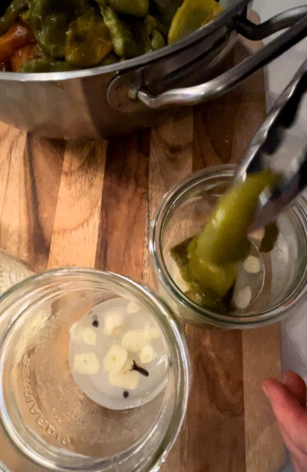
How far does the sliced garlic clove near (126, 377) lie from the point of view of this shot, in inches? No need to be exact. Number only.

17

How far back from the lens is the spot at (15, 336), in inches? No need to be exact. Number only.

16

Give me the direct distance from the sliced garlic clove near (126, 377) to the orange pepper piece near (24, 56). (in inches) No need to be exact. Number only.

10

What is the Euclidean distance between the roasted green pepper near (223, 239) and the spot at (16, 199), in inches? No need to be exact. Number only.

8

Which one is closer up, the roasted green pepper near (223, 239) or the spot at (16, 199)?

roasted green pepper near (223, 239)

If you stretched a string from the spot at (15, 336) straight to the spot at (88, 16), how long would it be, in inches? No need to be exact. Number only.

10

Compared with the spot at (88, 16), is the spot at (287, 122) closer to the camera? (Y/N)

Y

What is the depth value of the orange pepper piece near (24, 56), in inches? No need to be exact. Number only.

20

